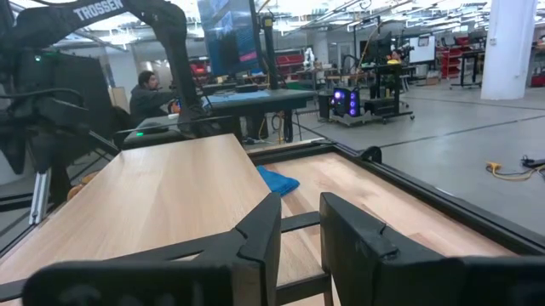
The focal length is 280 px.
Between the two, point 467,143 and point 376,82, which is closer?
point 467,143

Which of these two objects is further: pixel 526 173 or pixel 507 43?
pixel 507 43

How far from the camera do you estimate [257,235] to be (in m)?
0.069

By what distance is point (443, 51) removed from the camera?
5513mm

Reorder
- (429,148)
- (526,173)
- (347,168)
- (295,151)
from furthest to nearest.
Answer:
(429,148) > (526,173) > (295,151) > (347,168)

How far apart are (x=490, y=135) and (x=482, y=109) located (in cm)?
151.6

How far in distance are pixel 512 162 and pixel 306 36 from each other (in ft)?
12.199

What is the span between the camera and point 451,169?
2.646 m

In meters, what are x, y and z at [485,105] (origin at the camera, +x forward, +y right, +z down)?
(4.818, 3.752, -0.857)

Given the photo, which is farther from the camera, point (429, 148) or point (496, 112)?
point (496, 112)

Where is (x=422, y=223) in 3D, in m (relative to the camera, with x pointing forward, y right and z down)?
(0.431, 0.235, 0.108)

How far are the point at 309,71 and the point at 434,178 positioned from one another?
3182 mm

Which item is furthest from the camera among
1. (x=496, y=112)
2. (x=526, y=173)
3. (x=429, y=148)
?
(x=496, y=112)

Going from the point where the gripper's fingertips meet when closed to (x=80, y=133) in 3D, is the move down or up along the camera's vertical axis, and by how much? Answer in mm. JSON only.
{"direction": "up", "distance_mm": 58}

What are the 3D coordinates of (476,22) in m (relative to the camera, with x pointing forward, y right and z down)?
(5.227, 3.892, -2.528)

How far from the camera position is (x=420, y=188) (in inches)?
20.28

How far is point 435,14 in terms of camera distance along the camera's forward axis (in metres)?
5.111

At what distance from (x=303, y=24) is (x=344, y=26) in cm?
78.4

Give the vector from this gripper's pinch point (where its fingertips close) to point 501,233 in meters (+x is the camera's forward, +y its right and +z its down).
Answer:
(0.256, 0.295, 0.087)

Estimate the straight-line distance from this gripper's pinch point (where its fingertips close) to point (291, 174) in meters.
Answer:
0.582

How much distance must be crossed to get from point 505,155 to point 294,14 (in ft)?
12.609

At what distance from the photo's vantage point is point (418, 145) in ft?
10.967

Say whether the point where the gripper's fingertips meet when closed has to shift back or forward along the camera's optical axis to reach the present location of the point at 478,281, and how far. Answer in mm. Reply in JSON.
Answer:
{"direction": "back", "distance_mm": 74}

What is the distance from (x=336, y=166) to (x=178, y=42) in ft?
1.603

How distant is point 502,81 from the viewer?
4.695m

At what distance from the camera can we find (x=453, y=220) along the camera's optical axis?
42.7 cm

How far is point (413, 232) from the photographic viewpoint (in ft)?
1.346
